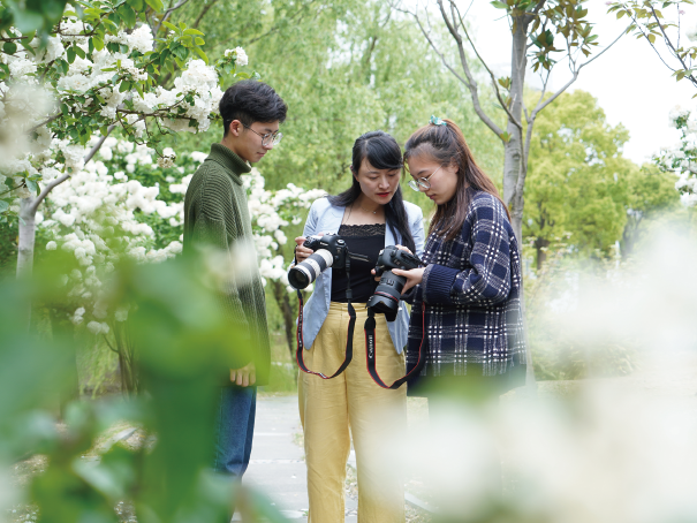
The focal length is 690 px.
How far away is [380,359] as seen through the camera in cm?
308

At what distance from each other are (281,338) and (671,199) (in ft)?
70.1

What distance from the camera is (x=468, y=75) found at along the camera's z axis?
403cm

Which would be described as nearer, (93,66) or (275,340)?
(93,66)

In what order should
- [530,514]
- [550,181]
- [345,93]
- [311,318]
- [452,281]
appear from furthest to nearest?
1. [550,181]
2. [345,93]
3. [311,318]
4. [452,281]
5. [530,514]

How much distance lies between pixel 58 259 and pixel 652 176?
31341 millimetres

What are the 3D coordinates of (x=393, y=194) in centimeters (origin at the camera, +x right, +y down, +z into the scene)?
(21, -32, 324)

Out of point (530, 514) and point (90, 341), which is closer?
point (90, 341)

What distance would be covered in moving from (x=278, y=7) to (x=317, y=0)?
890 mm

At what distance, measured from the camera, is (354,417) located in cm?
315

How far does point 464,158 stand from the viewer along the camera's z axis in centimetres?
288

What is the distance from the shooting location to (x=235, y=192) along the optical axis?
2797 millimetres

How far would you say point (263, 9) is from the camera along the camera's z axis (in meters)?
12.0

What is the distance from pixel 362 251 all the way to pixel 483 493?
2846 mm

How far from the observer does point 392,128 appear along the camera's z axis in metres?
14.9

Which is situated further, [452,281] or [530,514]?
[452,281]

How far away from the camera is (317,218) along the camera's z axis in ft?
11.0

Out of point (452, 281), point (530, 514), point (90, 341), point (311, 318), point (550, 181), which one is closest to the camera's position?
point (90, 341)

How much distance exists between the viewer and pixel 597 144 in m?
27.0

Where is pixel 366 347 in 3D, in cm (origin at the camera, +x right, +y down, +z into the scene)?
(8, 38, 302)

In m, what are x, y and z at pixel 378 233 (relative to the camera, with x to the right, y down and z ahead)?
(0.14, -0.13, 3.23)

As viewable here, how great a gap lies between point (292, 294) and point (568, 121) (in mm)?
17564

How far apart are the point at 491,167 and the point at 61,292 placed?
17314 mm
